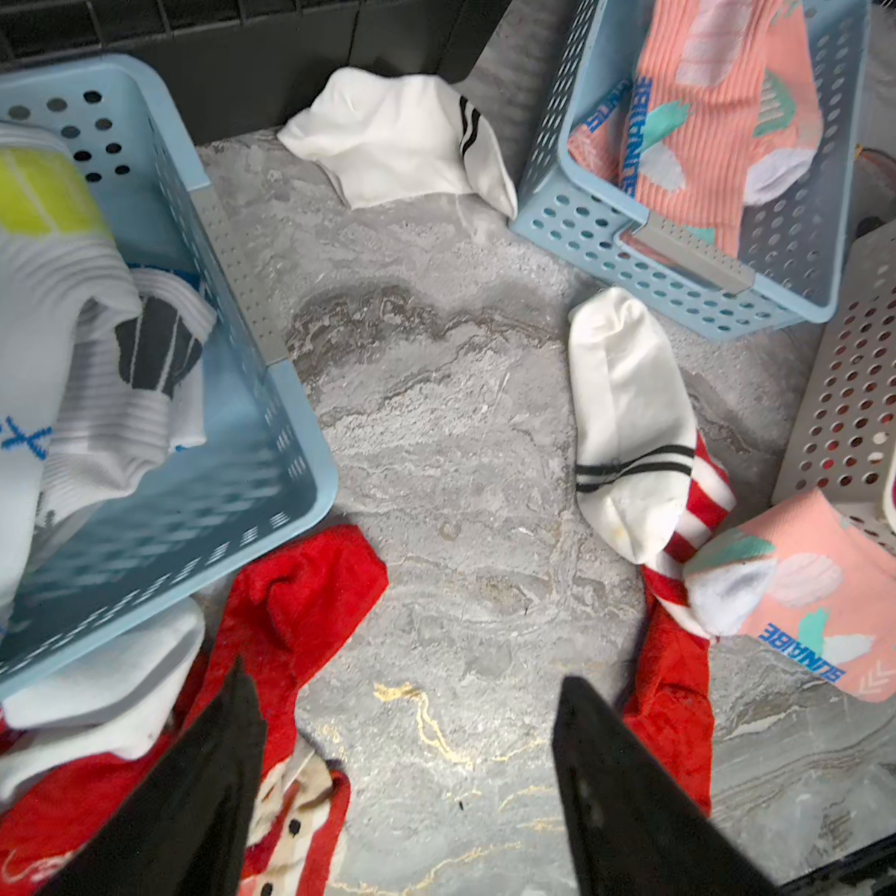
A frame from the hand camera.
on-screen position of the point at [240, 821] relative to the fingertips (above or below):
below
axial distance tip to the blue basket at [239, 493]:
169 millimetres
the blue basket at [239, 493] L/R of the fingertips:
left
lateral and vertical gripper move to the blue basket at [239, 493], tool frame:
95 millimetres left, 68 millimetres down
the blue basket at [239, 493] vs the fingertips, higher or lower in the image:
higher
